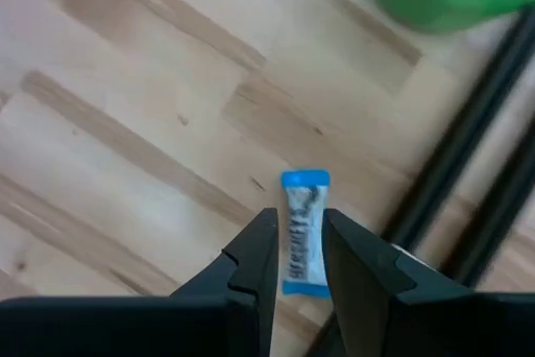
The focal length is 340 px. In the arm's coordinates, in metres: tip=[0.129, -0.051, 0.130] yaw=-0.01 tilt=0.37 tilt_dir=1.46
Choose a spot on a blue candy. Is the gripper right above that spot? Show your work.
Blue candy: at (304, 233)
Where the gripper would land: (282, 195)
Offset right in the picture ~ 0.014 m
Offset up in the picture ~ -0.025 m
Picture right, in the arm's axes = (cos(yaw), sin(yaw)) = (cos(-0.01), sin(-0.01)) = (1.000, -0.010)
Picture up, in the arm's axes = (-sin(yaw), cos(yaw)) = (0.010, 1.000)
Move = offset right * picture right + offset up * picture up = 0.014 * (1.000, -0.010) + (-0.025) * (0.010, 1.000) = (0.014, -0.025) m
New position = tip + move = (0.129, -0.051) + (0.014, -0.025) = (0.143, -0.076) m
Distance to move = sqrt(0.014**2 + (-0.025)**2) = 0.029 m
Lined up (within 0.02 m)? 0.029 >= 0.02, so no
